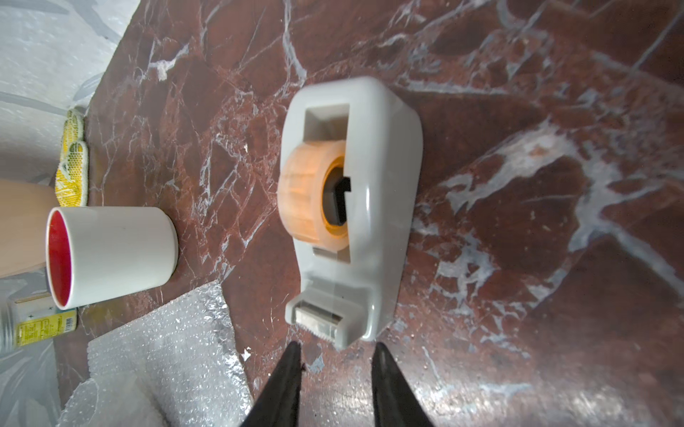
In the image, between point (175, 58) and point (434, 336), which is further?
point (175, 58)

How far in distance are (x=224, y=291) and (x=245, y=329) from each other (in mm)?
40

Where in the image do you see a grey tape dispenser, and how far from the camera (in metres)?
[351,206], 0.100 metres

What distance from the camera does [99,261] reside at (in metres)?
0.201

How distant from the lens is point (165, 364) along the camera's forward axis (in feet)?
0.925

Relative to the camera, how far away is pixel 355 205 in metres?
0.099

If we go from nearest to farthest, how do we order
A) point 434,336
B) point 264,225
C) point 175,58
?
point 434,336, point 264,225, point 175,58

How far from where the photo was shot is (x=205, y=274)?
238 millimetres

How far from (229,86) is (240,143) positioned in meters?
0.050

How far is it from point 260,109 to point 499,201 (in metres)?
0.173

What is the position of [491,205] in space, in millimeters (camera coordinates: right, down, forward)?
(75, -4, 114)

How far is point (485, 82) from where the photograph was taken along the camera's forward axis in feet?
0.372

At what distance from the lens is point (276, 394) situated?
0.222ft

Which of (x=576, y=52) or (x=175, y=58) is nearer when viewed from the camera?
(x=576, y=52)

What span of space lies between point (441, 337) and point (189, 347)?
0.818 feet

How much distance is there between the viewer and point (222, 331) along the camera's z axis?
21.7 cm

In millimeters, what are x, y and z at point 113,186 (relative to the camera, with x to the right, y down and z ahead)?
(-322, -39, 350)

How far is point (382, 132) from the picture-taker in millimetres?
91
